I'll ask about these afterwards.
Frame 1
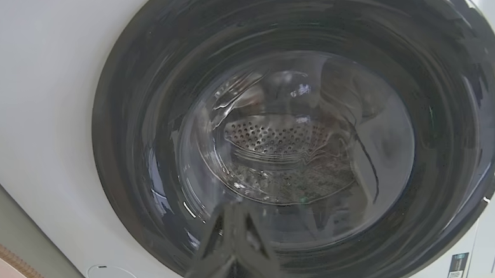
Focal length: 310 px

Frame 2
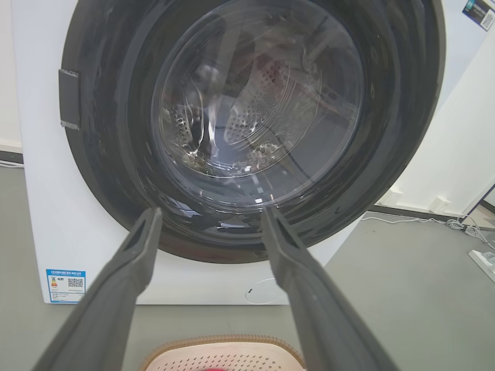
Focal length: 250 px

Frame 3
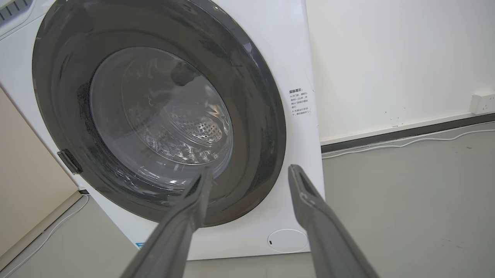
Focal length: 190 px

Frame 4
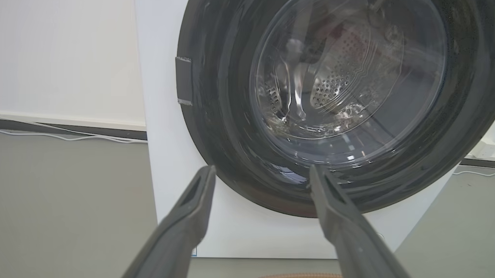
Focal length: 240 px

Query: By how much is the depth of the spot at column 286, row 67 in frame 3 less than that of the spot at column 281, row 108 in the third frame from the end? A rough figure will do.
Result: 13 cm.
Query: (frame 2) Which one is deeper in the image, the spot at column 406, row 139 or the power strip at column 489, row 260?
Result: The power strip at column 489, row 260.
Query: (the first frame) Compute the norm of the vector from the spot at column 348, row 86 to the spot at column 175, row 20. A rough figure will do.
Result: Around 20 cm.
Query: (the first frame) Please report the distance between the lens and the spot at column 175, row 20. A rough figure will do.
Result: Around 33 cm.
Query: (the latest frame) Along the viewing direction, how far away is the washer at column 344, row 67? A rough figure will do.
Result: Around 41 cm.
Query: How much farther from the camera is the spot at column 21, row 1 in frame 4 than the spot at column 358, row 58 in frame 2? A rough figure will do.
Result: 56 cm.
